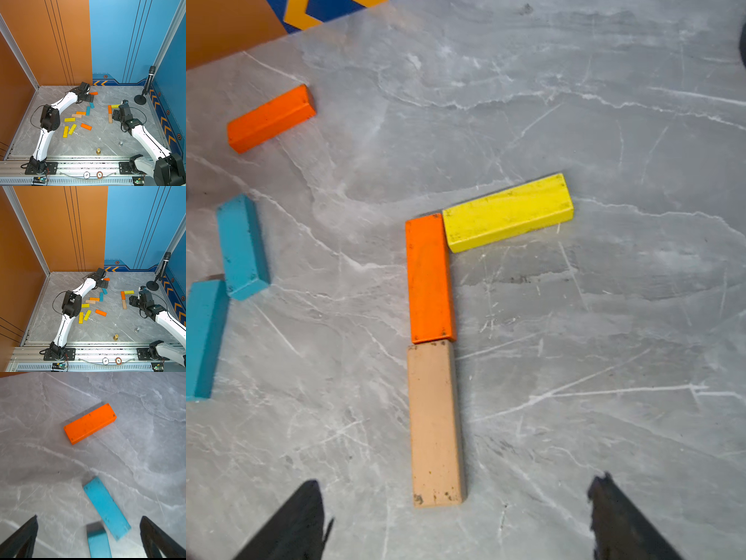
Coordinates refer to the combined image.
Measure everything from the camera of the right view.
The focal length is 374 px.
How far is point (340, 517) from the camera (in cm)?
23.9
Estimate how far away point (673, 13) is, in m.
0.309
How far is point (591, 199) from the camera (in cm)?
27.0
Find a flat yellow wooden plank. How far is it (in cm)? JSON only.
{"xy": [507, 212], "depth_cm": 26.6}
